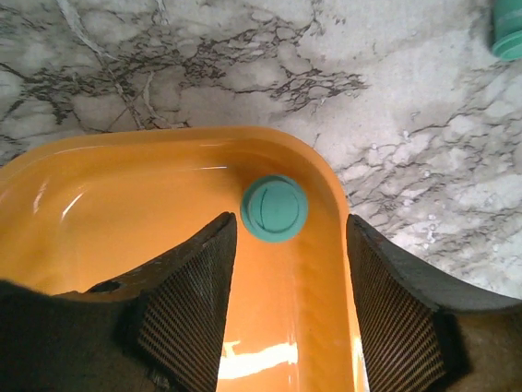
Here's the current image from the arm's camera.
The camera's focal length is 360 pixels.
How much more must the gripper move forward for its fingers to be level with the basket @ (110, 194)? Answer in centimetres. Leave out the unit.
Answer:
4
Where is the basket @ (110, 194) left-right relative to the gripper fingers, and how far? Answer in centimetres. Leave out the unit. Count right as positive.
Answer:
-10
